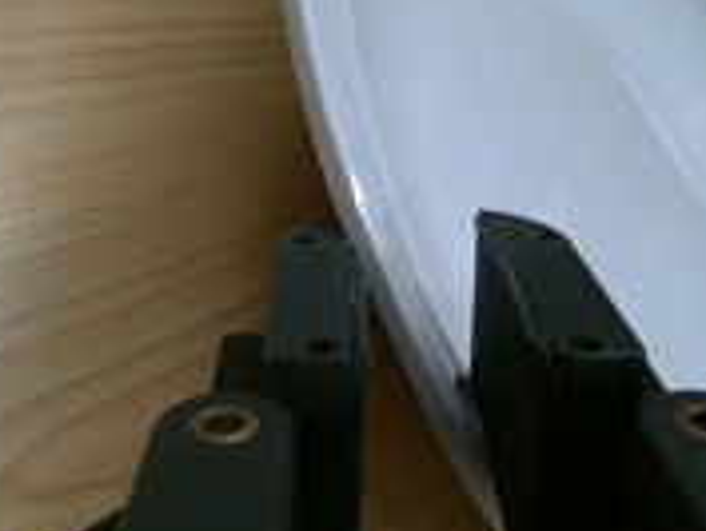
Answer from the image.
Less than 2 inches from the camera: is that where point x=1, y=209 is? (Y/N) N
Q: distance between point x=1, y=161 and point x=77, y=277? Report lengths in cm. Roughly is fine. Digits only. 2
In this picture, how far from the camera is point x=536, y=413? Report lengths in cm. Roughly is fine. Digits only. 8
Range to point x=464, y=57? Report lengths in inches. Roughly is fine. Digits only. 7
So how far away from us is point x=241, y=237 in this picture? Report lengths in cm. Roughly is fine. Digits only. 15
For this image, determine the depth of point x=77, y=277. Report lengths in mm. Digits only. 125
